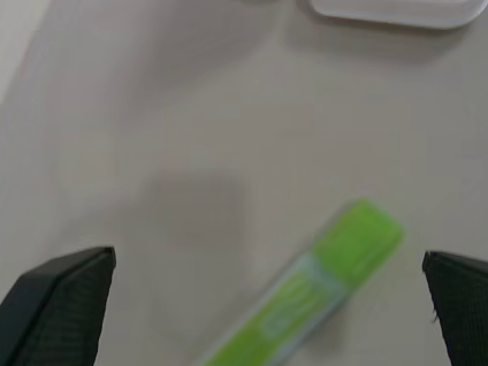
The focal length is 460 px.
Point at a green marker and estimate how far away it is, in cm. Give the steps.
Pixel: (292, 307)
Edge pixels: (267, 288), (311, 332)
Apparent size = √((311 − 267)² + (332 − 288)²) = 62 px
True size ≈ 2.6 cm
Distance from the camera = focal length × true size ÷ apparent size = 460 × 2.6 ÷ 62 = 19.3 cm
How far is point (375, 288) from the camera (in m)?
0.184
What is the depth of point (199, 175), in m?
0.228
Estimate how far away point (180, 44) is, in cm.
25.8
